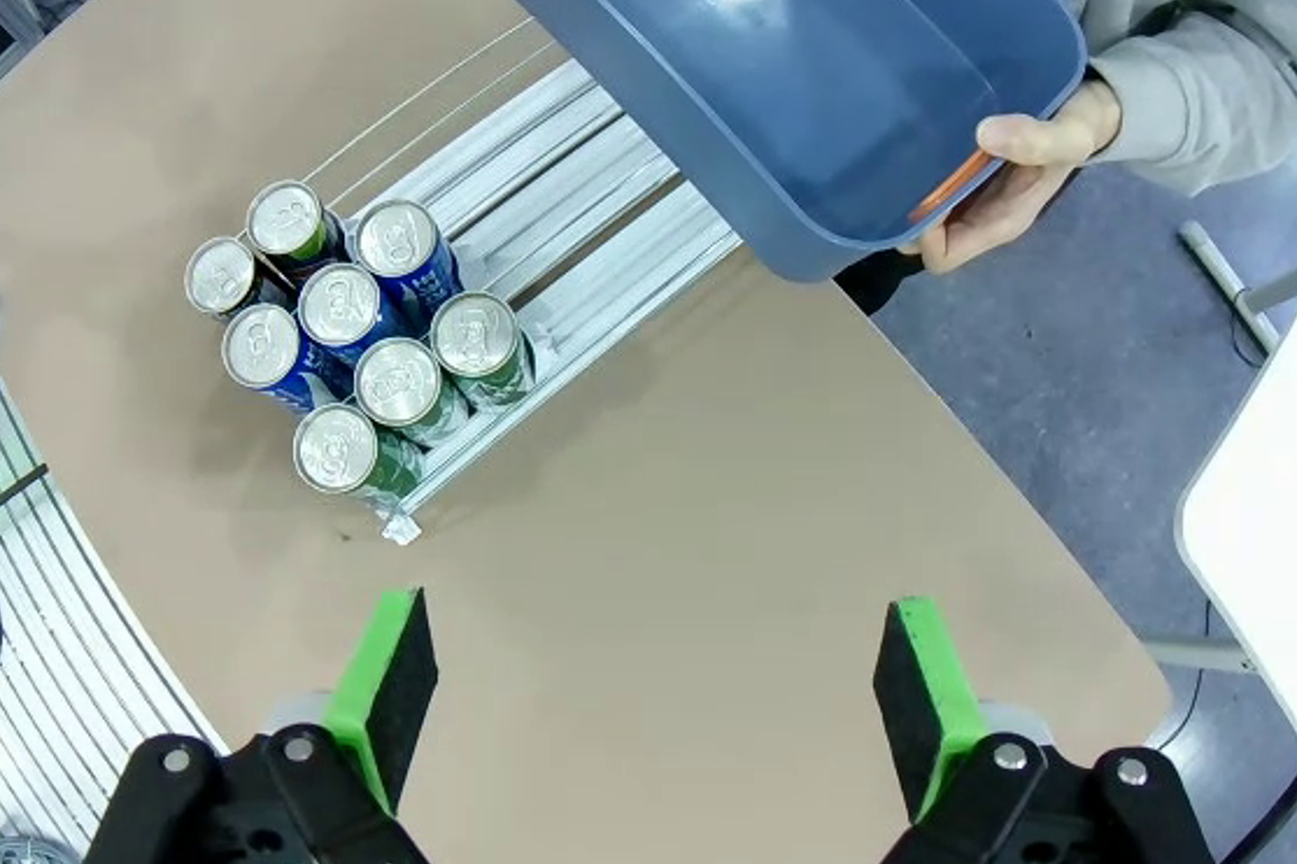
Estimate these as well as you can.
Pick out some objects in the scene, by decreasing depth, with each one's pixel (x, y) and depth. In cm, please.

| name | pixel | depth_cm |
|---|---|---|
| white metal rack | [550, 201] | 64.2 |
| soda can | [287, 222] | 50.6 |
| soda can | [222, 278] | 49.5 |
| soda can | [399, 243] | 49.1 |
| soda can | [478, 338] | 48.0 |
| soda can | [343, 310] | 47.9 |
| soda can | [264, 348] | 47.2 |
| soda can | [399, 385] | 47.1 |
| soda can | [336, 450] | 46.2 |

